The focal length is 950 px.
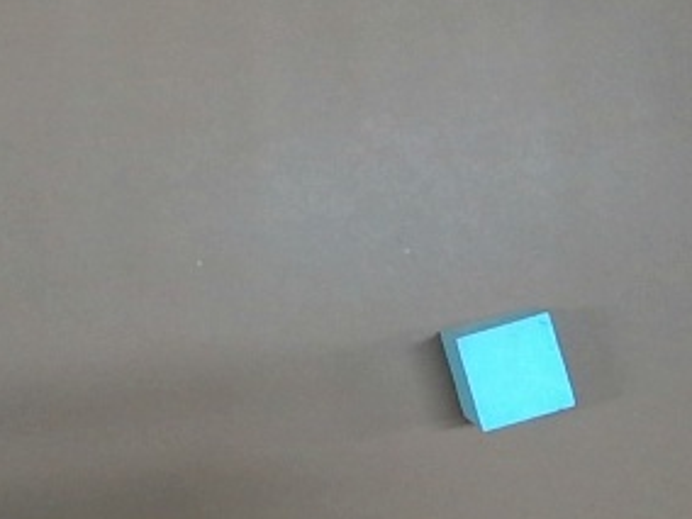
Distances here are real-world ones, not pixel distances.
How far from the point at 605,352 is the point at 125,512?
333mm

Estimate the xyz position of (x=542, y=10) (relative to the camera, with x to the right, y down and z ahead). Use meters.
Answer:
(0.131, -0.167, 0.638)

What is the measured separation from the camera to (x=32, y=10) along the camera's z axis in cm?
61.4

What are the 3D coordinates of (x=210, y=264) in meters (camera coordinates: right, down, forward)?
(-0.090, 0.003, 0.619)

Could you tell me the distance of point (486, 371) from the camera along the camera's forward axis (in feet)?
1.87

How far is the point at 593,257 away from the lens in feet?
2.09

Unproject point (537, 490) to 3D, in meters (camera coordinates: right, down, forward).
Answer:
(0.125, 0.152, 0.632)

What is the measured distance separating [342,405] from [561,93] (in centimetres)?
25.4

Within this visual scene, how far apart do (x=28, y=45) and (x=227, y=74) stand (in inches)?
5.31

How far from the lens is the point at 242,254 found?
0.62 m

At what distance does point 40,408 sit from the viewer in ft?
2.00

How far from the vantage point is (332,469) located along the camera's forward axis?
623mm

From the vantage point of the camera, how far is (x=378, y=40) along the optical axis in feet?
2.07

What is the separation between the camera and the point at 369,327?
62.6 centimetres

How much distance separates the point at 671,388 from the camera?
2.099 feet

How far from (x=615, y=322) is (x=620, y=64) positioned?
17.3cm

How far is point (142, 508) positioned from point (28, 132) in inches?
10.18

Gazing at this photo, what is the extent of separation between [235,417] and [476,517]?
0.17 meters
